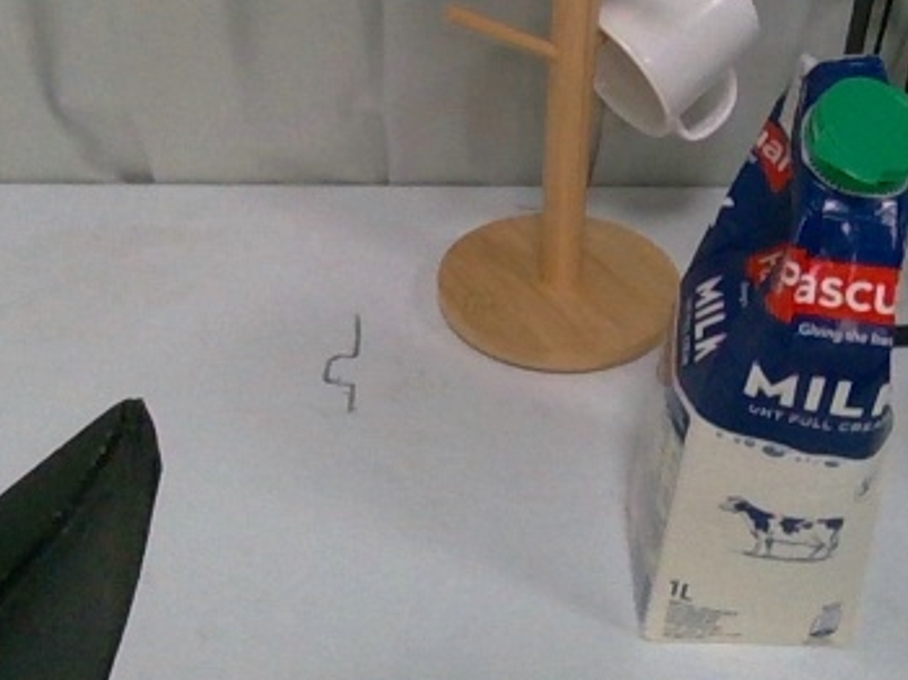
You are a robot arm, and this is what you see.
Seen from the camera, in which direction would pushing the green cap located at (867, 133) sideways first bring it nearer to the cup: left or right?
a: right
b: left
b: left
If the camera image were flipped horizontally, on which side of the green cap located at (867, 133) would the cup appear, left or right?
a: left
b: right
b: right
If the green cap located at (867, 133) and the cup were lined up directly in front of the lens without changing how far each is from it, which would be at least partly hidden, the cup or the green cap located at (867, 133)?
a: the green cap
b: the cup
b: the cup
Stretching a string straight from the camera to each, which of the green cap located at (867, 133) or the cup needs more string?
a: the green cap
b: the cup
b: the cup
